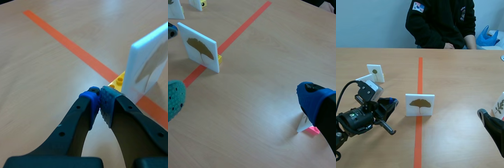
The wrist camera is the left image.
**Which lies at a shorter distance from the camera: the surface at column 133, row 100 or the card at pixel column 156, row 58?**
the card at pixel column 156, row 58

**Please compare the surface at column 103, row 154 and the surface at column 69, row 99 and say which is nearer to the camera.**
the surface at column 103, row 154

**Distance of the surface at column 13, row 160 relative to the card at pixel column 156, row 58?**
13.3 centimetres

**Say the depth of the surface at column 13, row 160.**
4.5 centimetres

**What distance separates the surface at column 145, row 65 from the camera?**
11.7 centimetres

